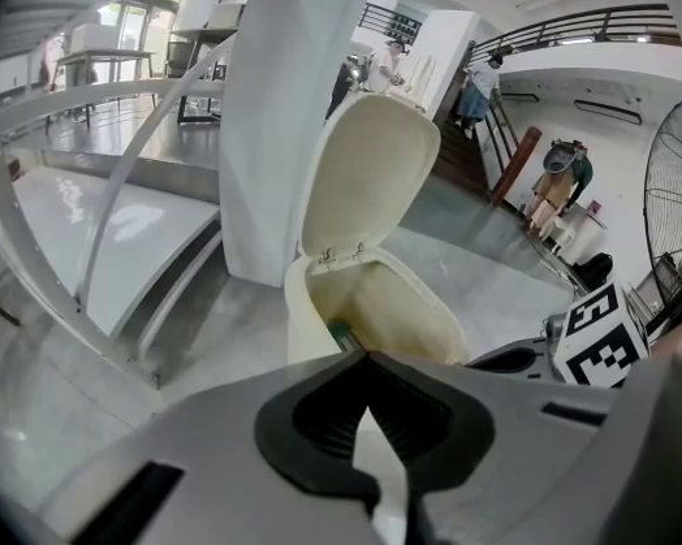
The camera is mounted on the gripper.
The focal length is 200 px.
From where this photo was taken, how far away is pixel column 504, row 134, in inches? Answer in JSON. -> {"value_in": 83.4}
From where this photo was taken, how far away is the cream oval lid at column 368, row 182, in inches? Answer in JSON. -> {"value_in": 9.9}
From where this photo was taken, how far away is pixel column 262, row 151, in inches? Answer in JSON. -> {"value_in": 16.0}
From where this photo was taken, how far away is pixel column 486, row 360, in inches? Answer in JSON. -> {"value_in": 7.5}
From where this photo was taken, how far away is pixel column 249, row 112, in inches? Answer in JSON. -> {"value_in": 13.6}
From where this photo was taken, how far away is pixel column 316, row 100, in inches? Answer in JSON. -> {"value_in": 13.2}
